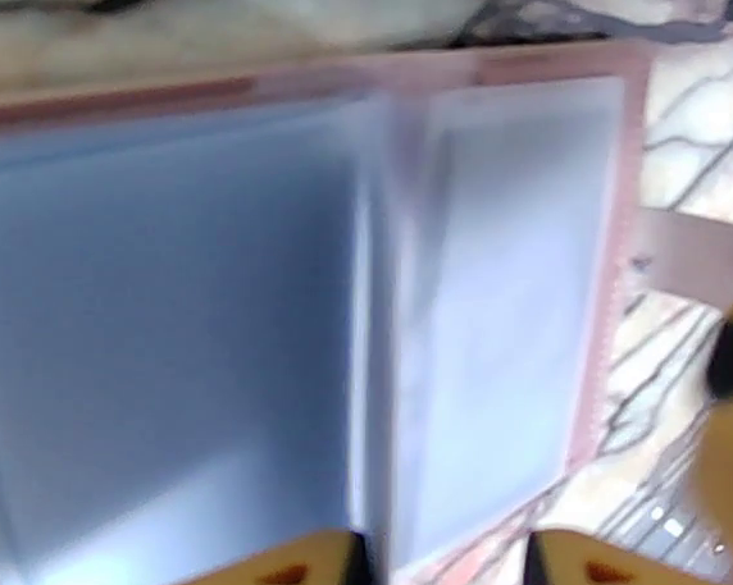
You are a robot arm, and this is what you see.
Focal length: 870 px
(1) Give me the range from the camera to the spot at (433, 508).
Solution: ~6.4 inches
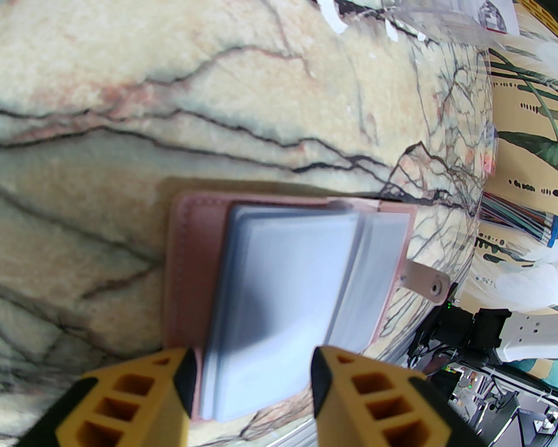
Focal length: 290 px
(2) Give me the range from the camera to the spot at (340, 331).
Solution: ~5.5 inches
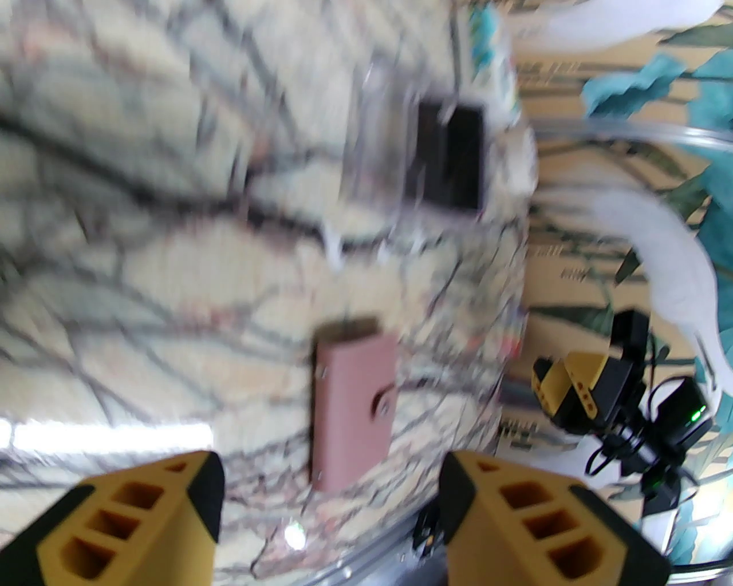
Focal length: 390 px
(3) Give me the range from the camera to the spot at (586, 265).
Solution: ~26.7 inches
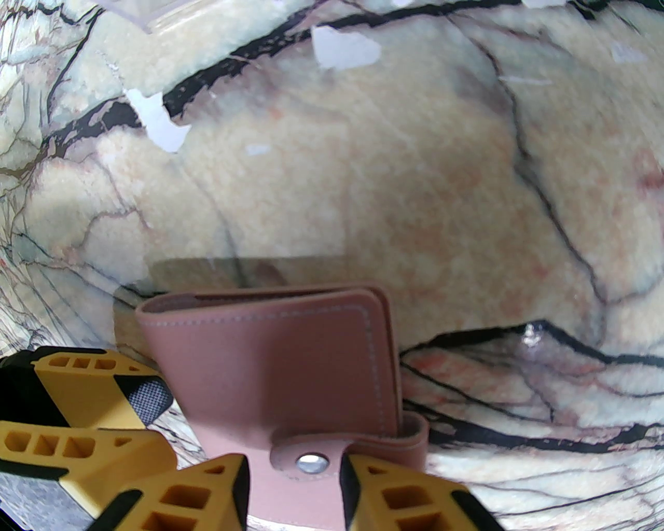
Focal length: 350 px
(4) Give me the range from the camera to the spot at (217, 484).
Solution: ~2.6 inches
